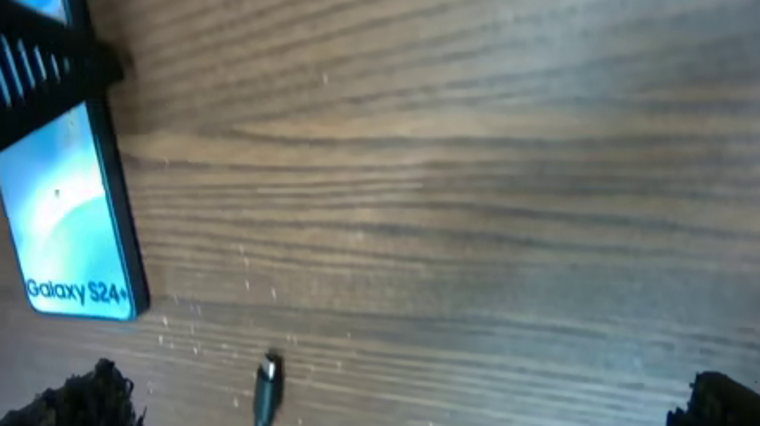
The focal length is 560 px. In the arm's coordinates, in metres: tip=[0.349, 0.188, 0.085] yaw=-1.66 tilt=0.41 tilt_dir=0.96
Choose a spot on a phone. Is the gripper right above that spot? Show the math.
Phone: pixel (61, 176)
Going straight down, the gripper lands at: (522, 238)
Gap right in the image ~ -0.201 m
Gap up in the image ~ 0.006 m
Image right, in the arm's axes = (cos(yaw), sin(yaw)) = (cos(-1.66), sin(-1.66)) = (-0.089, -0.996)
Image up, in the arm's axes = (-sin(yaw), cos(yaw)) = (0.996, -0.089)
Move = gap right * image right + gap up * image up = -0.201 * (-0.089, -0.996) + 0.006 * (0.996, -0.089) = (0.024, 0.200) m
Goal = tip + move = (0.349, 0.188) + (0.024, 0.200) = (0.373, 0.388) m
Distance to move = sqrt(0.024**2 + 0.200**2) = 0.201 m
Lined up (within 0.02 m)? 0.201 >= 0.02, so no
